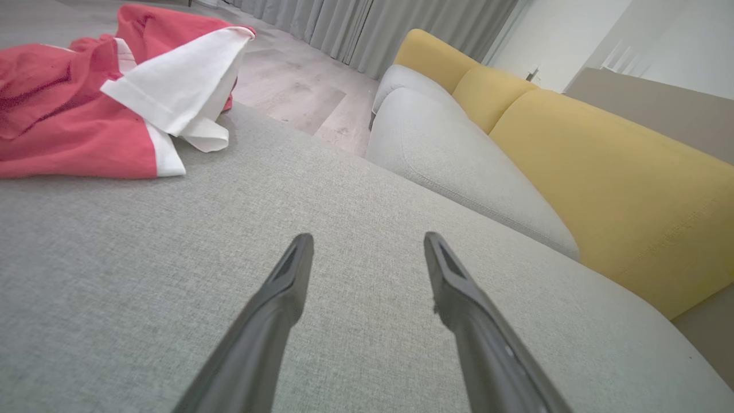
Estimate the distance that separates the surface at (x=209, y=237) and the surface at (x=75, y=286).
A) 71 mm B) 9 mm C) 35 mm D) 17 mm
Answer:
A
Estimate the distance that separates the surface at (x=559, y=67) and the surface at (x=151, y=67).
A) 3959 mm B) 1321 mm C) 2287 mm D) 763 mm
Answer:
C
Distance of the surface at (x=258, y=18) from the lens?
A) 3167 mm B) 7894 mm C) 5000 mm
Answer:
A
